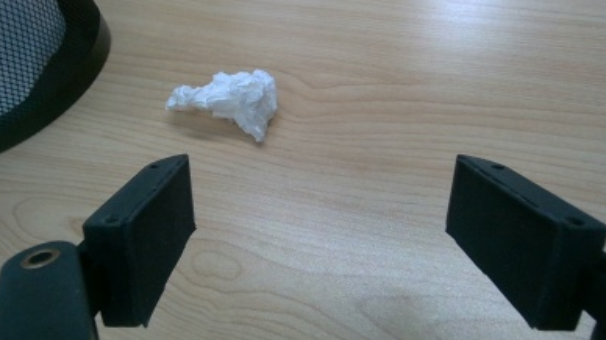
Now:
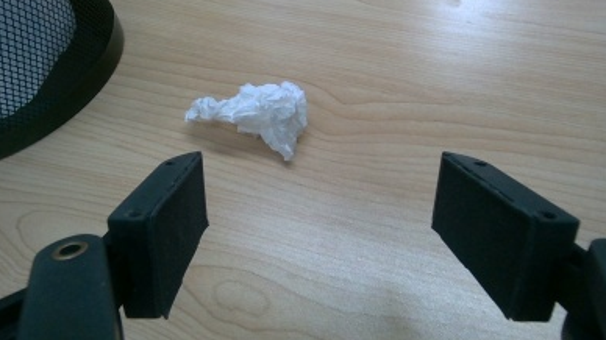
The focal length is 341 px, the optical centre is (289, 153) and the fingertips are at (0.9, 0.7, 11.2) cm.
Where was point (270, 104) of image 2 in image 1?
[240, 89]
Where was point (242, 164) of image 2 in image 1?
[219, 147]
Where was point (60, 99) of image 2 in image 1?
[51, 96]
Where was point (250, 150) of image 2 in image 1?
[226, 134]
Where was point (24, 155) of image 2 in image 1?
[18, 149]
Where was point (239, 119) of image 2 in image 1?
[212, 104]
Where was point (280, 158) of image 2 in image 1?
[252, 139]
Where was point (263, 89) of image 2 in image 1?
[234, 77]
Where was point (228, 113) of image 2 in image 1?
[202, 98]
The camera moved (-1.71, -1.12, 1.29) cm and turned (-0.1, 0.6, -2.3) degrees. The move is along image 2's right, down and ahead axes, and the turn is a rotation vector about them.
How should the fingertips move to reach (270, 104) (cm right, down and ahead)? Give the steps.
Same point in image 1: (240, 89)
Lens distortion: small
With the camera's turn undone = (240, 89) rotated by (0.1, -0.6, 2.3) degrees = (239, 86)
Disparity in x = 239 − 270 = -31 px
Pixels from centre = 239 − 289 = -50 px
Depth = (focal length × move right − pixels from centre × move ahead) ÷ disparity = (341 × (-1.71) − (-50) × 1.29) ÷ (-31) = (-583.11 − (-64.5)) ÷ (-31) = -518.61 ÷ (-31) = 16.7 cm
Right of the camera = (x − centre x) × depth ÷ focal length = (270 − 289) × 16.7 ÷ 341 = -0.9 cm
Down from the camera = (y − centre y) × depth ÷ focal length = (104 − 153) × 16.7 ÷ 341 = -2.4 cm
From the fingertips = (right, down, depth) − fingertips = (-0.9, -2.4, 16.7) − (0.9, 0.7, 11.2) = (-1.8, -3.1, 5.5) cm
Between the fingers? no
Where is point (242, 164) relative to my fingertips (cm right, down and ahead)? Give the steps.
Same point in image 1: (219, 147)
Lens distortion: small
With the camera's turn undone = (219, 147) rotated by (0.1, -0.6, 2.3) degrees = (216, 144)
Disparity in x = 216 − 242 = -26 px
Pixels from centre = 216 − 289 = -73 px
Depth = (focal length × move right − pixels from centre × move ahead) ÷ disparity = (341 × (-1.71) − (-73) × 1.29) ÷ (-26) = (-583.11 − (-94.17)) ÷ (-26) = -488.94 ÷ (-26) = 18.8 cm
Right of the camera = (x − centre x) × depth ÷ focal length = (242 − 289) × 18.8 ÷ 341 = -2.6 cm
Down from the camera = (y − centre y) × depth ÷ focal length = (164 − 153) × 18.8 ÷ 341 = 0.6 cm
From the fingertips = (right, down, depth) − fingertips = (-2.6, 0.6, 18.8) − (0.9, 0.7, 11.2) = (-3.5, -0.1, 7.6) cm
Between the fingers? no
